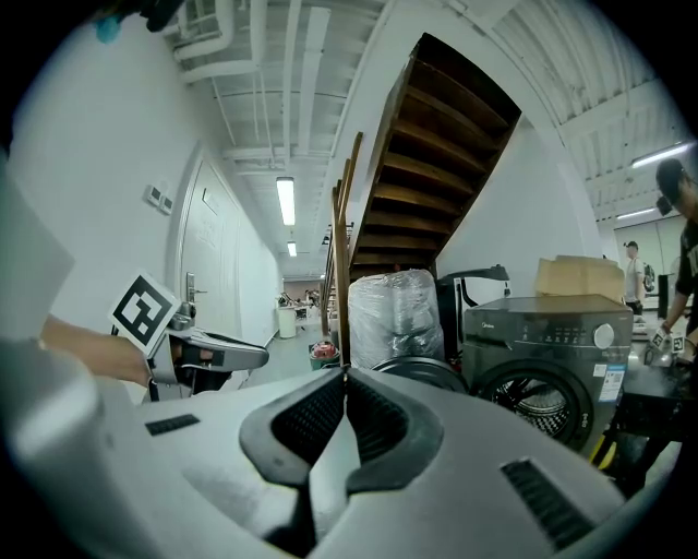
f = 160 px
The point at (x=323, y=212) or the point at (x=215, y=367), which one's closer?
the point at (x=215, y=367)
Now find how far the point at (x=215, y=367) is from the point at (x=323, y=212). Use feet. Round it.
9 feet
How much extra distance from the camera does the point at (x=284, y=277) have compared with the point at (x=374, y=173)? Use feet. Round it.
10 feet
